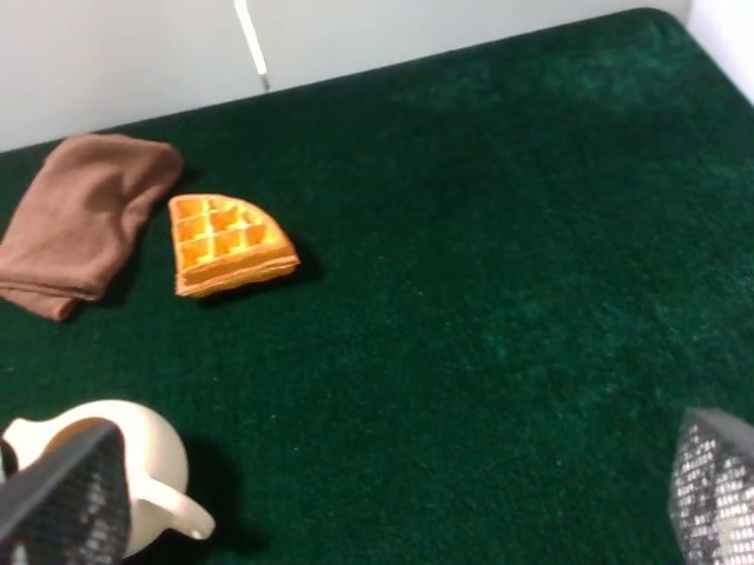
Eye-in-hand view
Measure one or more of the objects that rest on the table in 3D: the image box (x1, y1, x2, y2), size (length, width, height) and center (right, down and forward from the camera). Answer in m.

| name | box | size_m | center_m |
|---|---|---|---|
| orange toy waffle | [168, 194, 300, 297] | [0.082, 0.079, 0.034] | [-0.102, -0.029, 0.518] |

